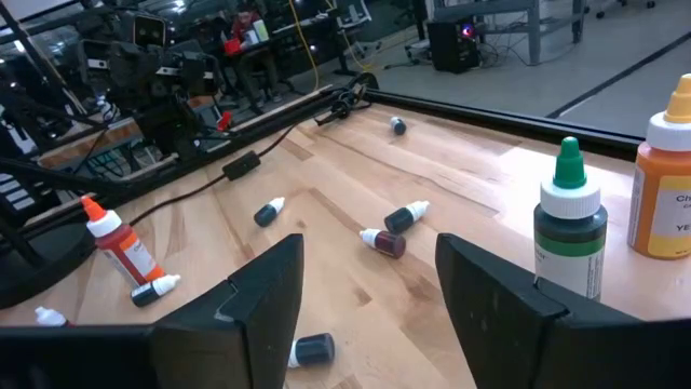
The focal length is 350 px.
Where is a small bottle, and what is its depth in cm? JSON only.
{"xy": [119, 242], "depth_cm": 35.4}
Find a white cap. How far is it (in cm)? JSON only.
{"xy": [106, 225], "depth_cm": 34.6}
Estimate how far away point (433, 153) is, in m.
0.46
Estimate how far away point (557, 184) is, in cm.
18.5
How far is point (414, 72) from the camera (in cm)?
409.5
